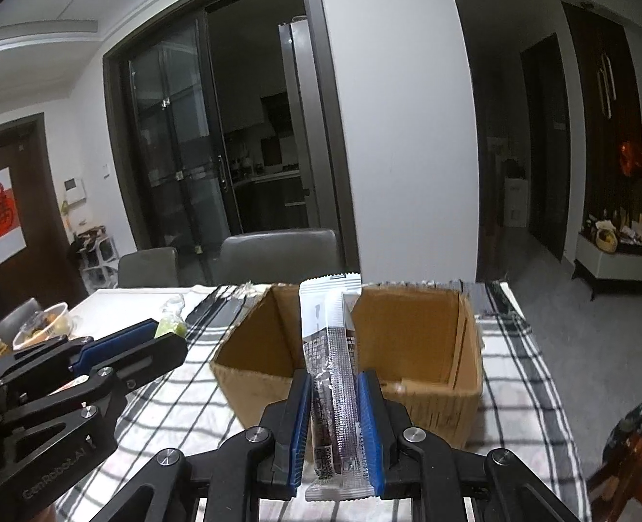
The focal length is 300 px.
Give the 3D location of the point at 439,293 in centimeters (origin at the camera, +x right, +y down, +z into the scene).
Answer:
(12.6, 3.3, 29.9)

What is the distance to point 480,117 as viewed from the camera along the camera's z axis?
1.074 meters

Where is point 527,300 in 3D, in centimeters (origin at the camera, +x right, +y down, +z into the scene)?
(140.0, 22.5, 165.5)

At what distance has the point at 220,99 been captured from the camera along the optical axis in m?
3.373

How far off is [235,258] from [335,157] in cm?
74.9

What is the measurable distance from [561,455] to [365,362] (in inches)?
11.28

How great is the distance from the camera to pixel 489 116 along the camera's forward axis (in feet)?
9.165

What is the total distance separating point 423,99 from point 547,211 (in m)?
2.179

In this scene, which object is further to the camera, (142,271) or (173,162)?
(173,162)

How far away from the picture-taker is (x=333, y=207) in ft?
4.968

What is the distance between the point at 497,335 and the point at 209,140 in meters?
1.680

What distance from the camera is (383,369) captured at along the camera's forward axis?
36.4 cm

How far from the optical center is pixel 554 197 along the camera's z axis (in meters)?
2.148

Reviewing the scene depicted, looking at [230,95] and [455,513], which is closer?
[455,513]

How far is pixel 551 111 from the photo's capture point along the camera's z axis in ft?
6.197

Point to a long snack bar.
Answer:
[332,350]

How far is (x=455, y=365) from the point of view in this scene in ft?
0.998

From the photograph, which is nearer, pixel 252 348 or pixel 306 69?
pixel 252 348

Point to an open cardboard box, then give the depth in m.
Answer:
(425, 399), 0.180 m
